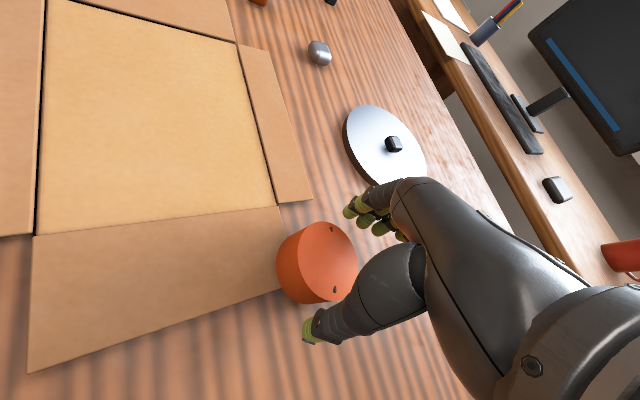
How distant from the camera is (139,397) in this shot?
13.8 cm

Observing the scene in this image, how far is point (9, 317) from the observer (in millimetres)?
126

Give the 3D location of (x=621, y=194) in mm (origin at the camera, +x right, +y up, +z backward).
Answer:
(2038, 37, -1538)

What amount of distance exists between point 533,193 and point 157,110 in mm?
916

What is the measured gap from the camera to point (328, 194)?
0.887ft

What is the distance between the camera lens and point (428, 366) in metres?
0.245

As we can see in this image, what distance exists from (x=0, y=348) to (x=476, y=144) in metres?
2.770

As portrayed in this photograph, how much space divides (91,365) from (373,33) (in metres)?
0.657

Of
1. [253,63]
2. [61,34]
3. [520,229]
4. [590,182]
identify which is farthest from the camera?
[520,229]

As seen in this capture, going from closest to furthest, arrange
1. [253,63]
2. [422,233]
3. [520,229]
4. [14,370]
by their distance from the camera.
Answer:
[422,233]
[14,370]
[253,63]
[520,229]

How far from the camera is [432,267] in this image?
80 mm

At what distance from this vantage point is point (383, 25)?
0.561 metres

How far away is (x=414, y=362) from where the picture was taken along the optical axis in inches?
9.41

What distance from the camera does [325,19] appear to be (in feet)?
1.414

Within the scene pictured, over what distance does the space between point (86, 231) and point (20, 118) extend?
0.302 feet

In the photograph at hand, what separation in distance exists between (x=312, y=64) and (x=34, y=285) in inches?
14.81

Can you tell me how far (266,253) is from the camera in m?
0.200

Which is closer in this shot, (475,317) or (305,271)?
(475,317)

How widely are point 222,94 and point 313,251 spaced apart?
19.6 centimetres

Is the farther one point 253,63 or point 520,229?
point 520,229

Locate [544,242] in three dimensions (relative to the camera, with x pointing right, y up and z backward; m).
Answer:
(0.651, -0.123, -0.660)

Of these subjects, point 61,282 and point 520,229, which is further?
point 520,229

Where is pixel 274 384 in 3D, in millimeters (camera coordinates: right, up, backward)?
(-35, -140, -173)
